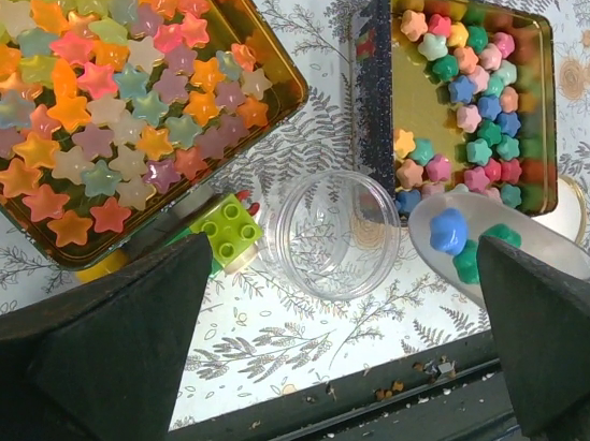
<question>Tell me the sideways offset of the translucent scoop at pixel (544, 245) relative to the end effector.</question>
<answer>4.3 inches to the right</answer>
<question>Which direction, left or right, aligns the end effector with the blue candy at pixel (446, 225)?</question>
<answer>right</answer>
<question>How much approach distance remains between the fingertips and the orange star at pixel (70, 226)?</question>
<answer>2.7 inches</answer>
